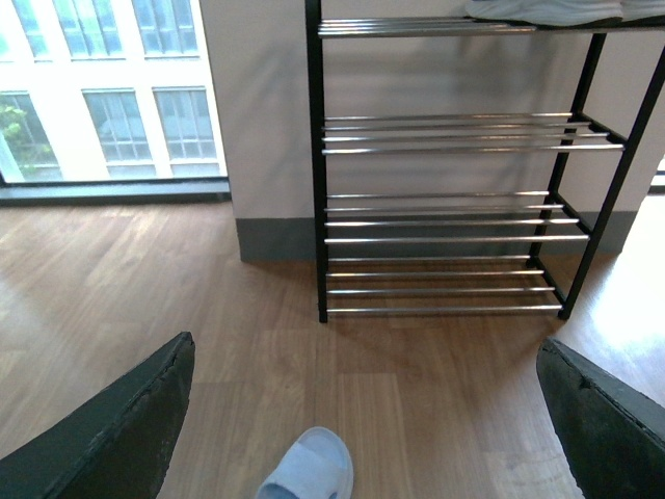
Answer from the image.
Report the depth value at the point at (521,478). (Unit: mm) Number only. 564
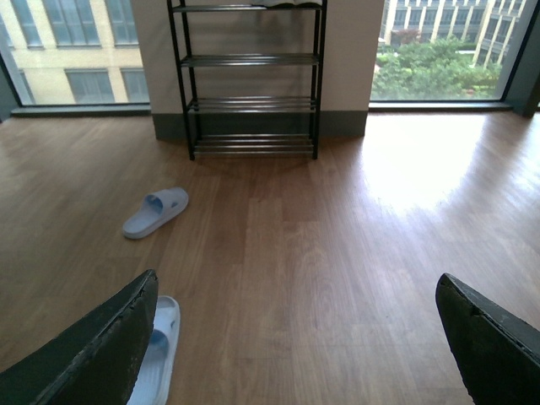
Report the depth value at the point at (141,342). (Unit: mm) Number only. 88
